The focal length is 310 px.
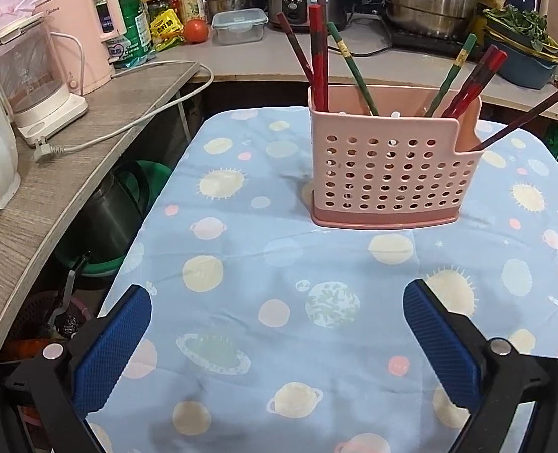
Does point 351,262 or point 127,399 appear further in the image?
point 351,262

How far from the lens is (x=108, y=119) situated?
43.9cm

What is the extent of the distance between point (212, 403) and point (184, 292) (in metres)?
0.12

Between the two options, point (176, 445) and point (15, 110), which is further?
point (15, 110)

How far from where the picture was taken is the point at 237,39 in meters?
0.70

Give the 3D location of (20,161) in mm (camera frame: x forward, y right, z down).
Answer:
(386, -446, -98)

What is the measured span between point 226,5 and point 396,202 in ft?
2.99

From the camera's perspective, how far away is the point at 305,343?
268mm

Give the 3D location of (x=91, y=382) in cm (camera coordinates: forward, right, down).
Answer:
(6.5, -5.0, 4.4)

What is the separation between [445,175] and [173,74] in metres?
0.53

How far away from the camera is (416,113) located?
11.68 inches

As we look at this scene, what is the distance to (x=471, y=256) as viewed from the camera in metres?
0.30

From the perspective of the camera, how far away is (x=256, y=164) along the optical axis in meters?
0.44

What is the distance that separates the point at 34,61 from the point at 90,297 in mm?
488

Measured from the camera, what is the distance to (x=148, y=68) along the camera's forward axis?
1.916 feet

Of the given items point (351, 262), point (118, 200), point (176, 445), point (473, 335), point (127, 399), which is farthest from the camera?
point (118, 200)

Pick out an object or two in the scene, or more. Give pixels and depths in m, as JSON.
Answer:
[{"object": "wooden counter", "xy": [37, 189], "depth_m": 0.333}, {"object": "blue planet-print cloth", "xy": [324, 309], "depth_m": 0.288}, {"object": "pink perforated utensil holder", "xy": [385, 174], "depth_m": 0.288}, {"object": "loose plug", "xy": [48, 154], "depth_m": 0.353}, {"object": "kettle", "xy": [32, 83], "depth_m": 0.402}]

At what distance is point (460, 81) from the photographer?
0.54 meters
